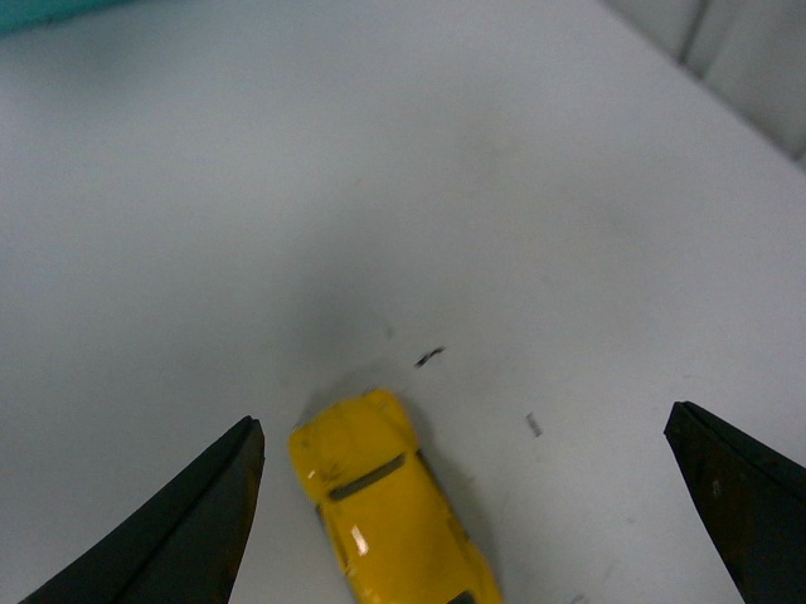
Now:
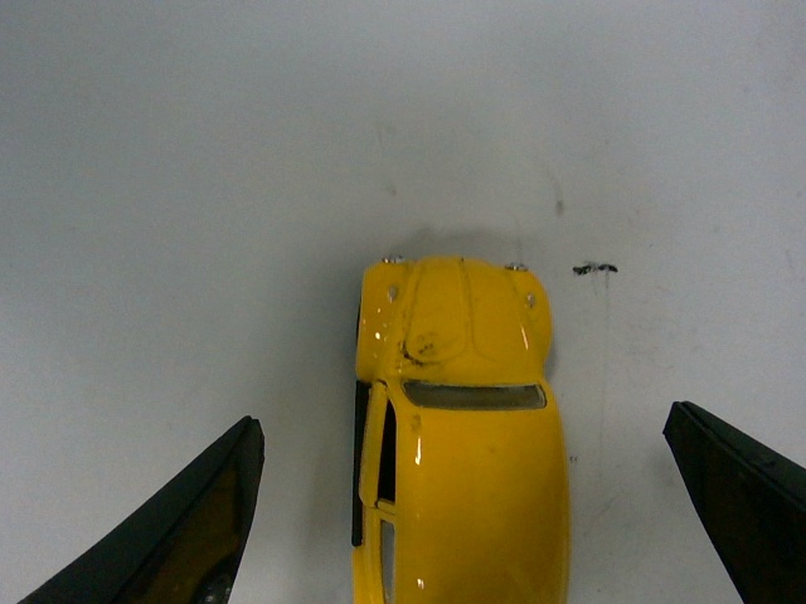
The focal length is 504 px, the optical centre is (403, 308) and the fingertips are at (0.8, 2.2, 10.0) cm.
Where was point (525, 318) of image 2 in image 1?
[384, 417]
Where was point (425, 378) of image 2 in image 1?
[339, 484]
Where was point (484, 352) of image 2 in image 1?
[365, 452]
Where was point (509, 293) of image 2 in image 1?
[369, 409]
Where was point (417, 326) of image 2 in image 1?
[325, 457]
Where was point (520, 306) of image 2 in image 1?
[378, 412]
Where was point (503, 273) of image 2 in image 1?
[362, 399]
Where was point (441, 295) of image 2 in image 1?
[330, 432]
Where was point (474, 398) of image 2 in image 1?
[368, 479]
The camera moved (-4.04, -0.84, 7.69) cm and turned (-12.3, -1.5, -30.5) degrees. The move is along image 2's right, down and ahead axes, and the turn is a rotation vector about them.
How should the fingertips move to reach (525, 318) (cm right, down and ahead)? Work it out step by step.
In image 1: (384, 417)
Lens distortion: small
Without the rotation = (384, 417) rotated by (12.3, 1.5, 30.5) degrees = (373, 291)
Disparity in x = 373 − 525 = -152 px
Pixels from centre = 373 − 403 = -30 px
Depth = (focal length × move right − pixels from centre × move ahead) / disparity = (504 × (-4.04) − (-30) × 7.69) / (-152) = (-2036.16 − (-230.7)) / (-152) = -1805.46 / (-152) = 11.9 cm
Right of the camera = (x − centre x) × depth / focal length = (525 − 403) × 11.9 / 504 = 2.9 cm
Down from the camera = (y − centre y) × depth / focal length = (318 − 308) × 11.9 / 504 = 0.2 cm
Offset = (right, down, depth) − fingertips = (2.9, 0.2, 11.9) − (0.8, 2.2, 10.0) = (2.1, -2.0, 1.9) cm
Between the fingers? no
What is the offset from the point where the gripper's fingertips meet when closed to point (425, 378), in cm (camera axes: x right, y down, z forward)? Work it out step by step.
In image 1: (339, 484)
Lens distortion: small
Without the rotation = (339, 484) rotated by (12.3, 1.5, 30.5) degrees = (305, 324)
Disparity in x = 305 − 425 = -120 px
Pixels from centre = 305 − 403 = -98 px
Depth = (focal length × move right − pixels from centre × move ahead) / disparity = (504 × (-4.04) − (-98) × 7.69) / (-120) = (-2036.16 − (-753.62)) / (-120) = -1282.54 / (-120) = 10.7 cm
Right of the camera = (x − centre x) × depth / focal length = (425 − 403) × 10.7 / 504 = 0.5 cm
Down from the camera = (y − centre y) × depth / focal length = (378 − 308) × 10.7 / 504 = 1.5 cm
Offset = (right, down, depth) − fingertips = (0.5, 1.5, 10.7) − (0.8, 2.2, 10.0) = (-0.3, -0.7, 0.7) cm
Between the fingers? maybe
